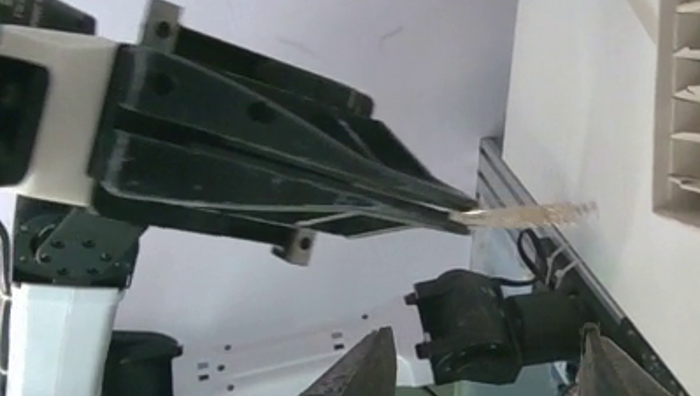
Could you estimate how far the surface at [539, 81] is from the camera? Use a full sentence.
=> The picture puts the surface at [539, 81] at a depth of 713 mm.
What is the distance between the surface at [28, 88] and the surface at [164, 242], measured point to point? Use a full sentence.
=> The surface at [164, 242] lies at a distance from the surface at [28, 88] of about 631 mm.
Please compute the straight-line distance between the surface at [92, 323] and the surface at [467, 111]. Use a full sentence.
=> The vector from the surface at [92, 323] to the surface at [467, 111] has a length of 516 mm.
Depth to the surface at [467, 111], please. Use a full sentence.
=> From the lens, the surface at [467, 111] is about 868 mm away.
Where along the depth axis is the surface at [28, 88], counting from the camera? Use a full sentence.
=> The z-distance from the camera to the surface at [28, 88] is 266 mm.
